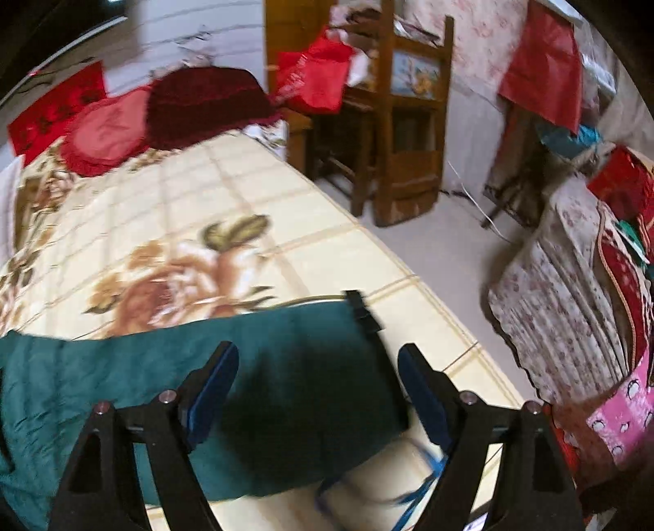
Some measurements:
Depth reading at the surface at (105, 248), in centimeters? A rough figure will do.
27 cm

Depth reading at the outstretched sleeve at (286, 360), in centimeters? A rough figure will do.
16 cm

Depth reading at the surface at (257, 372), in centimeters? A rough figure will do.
15 cm

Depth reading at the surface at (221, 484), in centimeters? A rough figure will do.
11 cm

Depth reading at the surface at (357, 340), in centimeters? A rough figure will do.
16 cm

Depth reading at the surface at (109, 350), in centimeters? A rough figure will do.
16 cm

